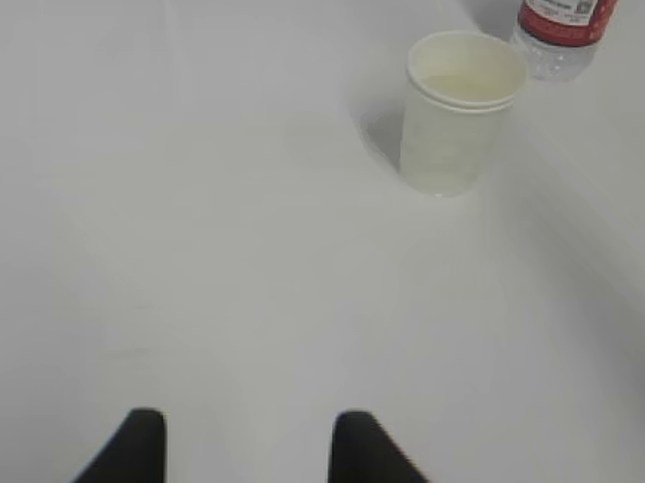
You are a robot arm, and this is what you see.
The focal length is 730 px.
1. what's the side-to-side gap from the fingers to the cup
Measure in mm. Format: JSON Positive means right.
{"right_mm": 136}
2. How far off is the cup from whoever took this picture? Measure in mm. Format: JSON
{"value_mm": 456}
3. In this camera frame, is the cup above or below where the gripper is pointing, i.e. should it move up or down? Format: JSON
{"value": "up"}
